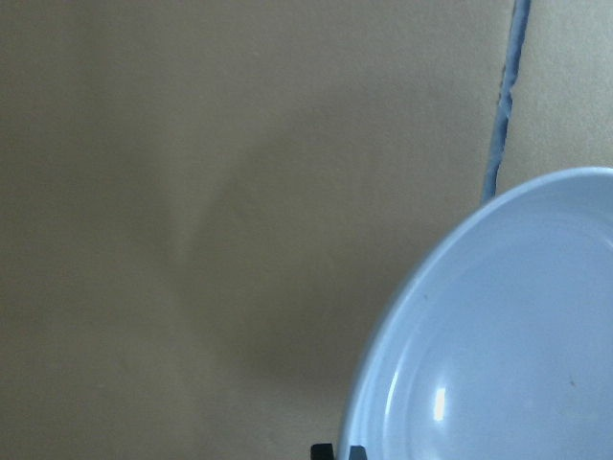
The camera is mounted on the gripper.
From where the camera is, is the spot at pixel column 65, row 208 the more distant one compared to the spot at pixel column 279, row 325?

no

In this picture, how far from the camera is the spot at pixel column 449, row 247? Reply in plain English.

Roughly 168 mm.

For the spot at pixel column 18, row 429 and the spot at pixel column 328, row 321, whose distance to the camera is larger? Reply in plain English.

The spot at pixel column 328, row 321, by depth.

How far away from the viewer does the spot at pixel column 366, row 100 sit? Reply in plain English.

It's roughly 192 mm from the lens.

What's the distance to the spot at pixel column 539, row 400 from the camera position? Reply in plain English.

The spot at pixel column 539, row 400 sits about 183 mm away.

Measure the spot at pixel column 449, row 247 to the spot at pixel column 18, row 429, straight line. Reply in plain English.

Just about 178 mm.

